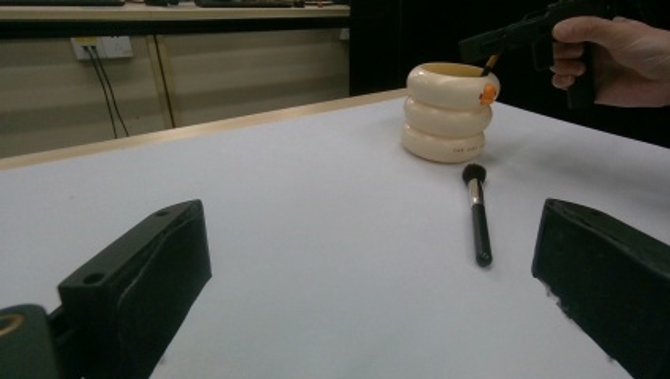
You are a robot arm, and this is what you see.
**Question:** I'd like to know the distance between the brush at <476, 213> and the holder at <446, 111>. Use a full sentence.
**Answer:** A straight line from the brush at <476, 213> to the holder at <446, 111> would be 13.0 cm long.

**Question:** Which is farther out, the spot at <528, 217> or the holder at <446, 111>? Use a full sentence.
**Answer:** Between the holder at <446, 111> and the spot at <528, 217>, the one that lies farther from the camera is the holder at <446, 111>.

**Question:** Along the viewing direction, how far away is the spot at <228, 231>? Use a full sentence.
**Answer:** The scene depth at the spot at <228, 231> is 28.0 cm.

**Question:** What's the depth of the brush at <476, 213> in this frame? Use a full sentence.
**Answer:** The distance from the camera to the brush at <476, 213> is 29.7 cm.

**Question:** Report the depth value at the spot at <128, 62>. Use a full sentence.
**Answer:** The scene depth at the spot at <128, 62> is 126.9 cm.

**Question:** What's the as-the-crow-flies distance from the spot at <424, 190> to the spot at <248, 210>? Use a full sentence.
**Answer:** The distance of the spot at <424, 190> from the spot at <248, 210> is about 17.4 cm.

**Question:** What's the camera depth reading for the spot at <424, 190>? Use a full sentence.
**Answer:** Relative to the camera, the spot at <424, 190> sits at a depth of 34.9 cm.

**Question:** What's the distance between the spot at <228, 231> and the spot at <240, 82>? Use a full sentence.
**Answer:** In the real scene, the spot at <228, 231> and the spot at <240, 82> are separated by 143.1 cm, point to point.

